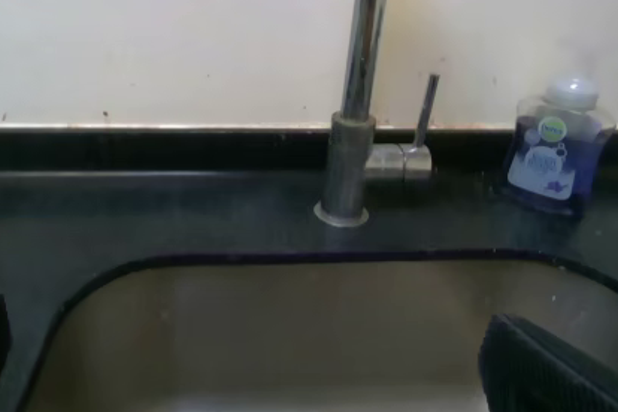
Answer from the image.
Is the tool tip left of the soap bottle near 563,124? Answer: Yes
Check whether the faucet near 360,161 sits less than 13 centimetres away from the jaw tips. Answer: No
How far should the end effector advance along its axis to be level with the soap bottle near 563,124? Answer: About 28.1 centimetres
